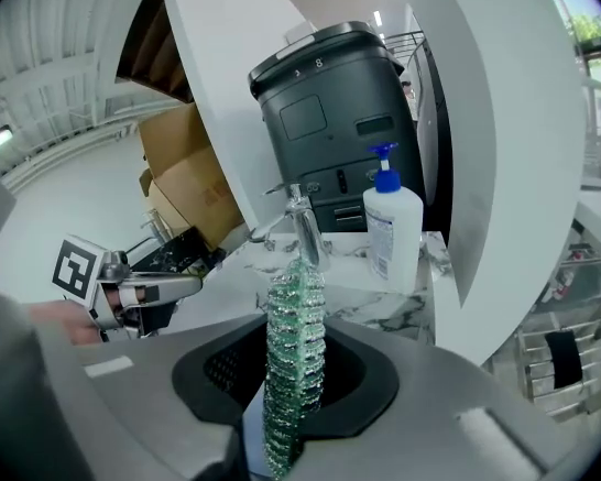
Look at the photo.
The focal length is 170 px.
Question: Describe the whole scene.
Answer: A glittery green ribbed object stands upright in the foreground, with a silver metal fitting behind it on a white and grey marble-patterned surface. A pump bottle and a large dark bin are further back, and an open cardboard box is to the left. Another gripper with a black and white square marker is at the left, near a person's hand.

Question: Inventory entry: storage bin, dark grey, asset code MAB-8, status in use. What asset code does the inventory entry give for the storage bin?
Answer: The asset code is MAB-8.

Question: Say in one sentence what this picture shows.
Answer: A wrist-camera view shows a ribbed, glittery green object in front of a marble-patterned surface with a pump bottle, a dark bin and a cardboard box nearby.

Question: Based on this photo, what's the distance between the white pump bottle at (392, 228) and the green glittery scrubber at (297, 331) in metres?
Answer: From the white pump bottle at (392, 228) to the green glittery scrubber at (297, 331) it is 0.157 m.

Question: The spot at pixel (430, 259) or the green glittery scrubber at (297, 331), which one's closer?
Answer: Checking the green glittery scrubber at (297, 331) against the spot at pixel (430, 259), the one with less depth is the green glittery scrubber at (297, 331).

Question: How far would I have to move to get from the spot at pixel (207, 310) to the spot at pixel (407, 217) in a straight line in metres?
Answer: Measured point to point, the spot at pixel (207, 310) and the spot at pixel (407, 217) are 0.406 m apart.

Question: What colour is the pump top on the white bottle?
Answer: Blue.

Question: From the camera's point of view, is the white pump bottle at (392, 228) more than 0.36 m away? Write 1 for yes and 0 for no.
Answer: 0

